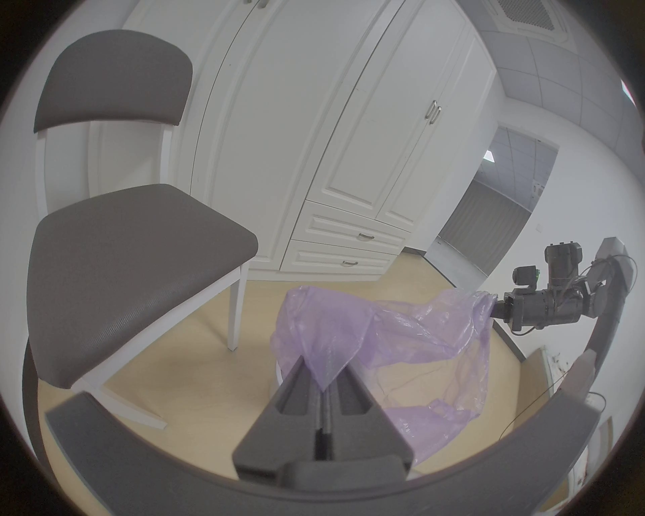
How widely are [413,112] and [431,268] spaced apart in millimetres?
2174

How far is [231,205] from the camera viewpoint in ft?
1.783

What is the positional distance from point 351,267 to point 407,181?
56.4cm

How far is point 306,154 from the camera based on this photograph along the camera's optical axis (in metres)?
0.533

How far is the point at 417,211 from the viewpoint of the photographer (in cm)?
95.4

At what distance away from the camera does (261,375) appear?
48.4 cm

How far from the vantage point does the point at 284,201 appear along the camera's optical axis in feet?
2.023

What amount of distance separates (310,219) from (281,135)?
0.335 metres

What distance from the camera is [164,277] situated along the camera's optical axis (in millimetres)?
164

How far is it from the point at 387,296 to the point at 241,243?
3.643 feet

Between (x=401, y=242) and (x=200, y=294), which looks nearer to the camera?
(x=200, y=294)

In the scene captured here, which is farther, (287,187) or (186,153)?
(287,187)

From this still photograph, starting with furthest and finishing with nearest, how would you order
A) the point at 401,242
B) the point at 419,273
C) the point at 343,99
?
1. the point at 419,273
2. the point at 401,242
3. the point at 343,99

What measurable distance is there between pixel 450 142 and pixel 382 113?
1.696 feet

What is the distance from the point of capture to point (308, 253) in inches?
32.56

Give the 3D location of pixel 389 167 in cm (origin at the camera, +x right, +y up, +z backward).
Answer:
(29.9, 40.4, -68.6)

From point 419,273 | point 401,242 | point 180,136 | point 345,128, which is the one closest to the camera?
point 180,136

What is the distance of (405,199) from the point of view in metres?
0.850

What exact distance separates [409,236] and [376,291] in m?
0.436

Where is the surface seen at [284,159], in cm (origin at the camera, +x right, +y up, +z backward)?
(-12.4, 32.6, -51.6)

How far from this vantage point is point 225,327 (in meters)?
0.564

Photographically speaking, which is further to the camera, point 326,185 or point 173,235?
point 326,185

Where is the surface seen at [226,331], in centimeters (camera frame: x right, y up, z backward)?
(-34.2, -26.0, -55.1)
